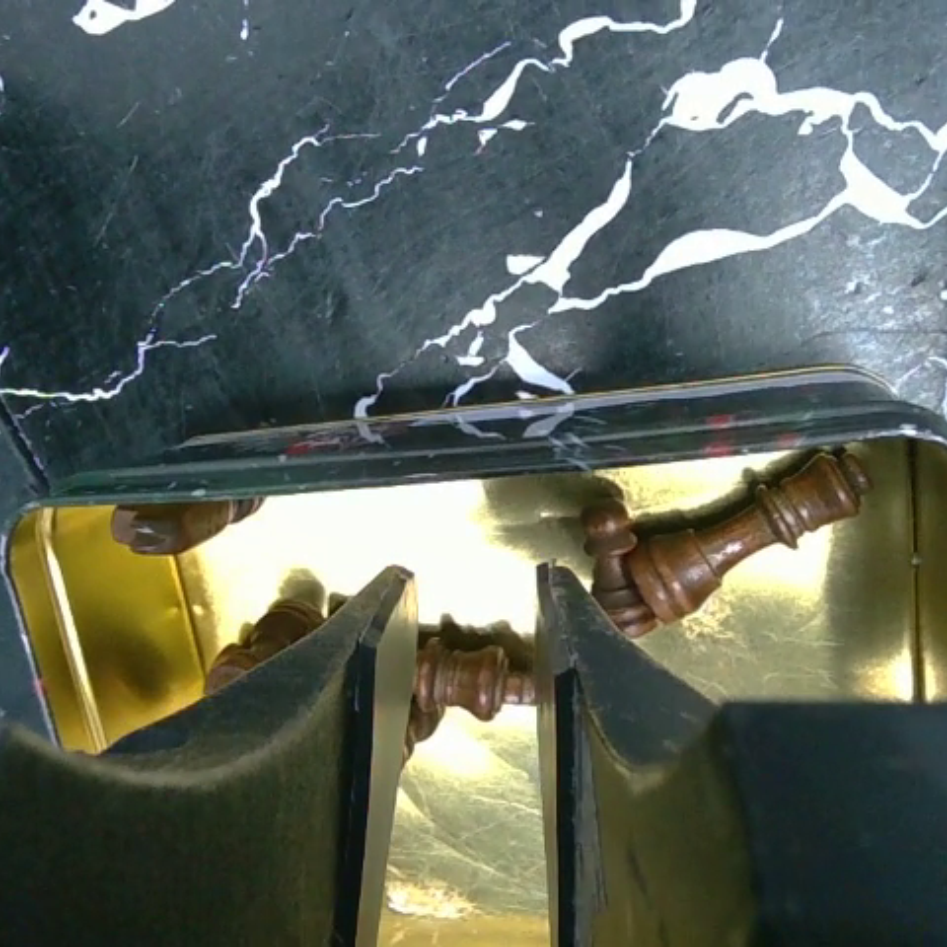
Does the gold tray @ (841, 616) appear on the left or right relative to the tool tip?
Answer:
Right
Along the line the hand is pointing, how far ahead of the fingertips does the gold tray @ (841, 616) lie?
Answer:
0.9 centimetres
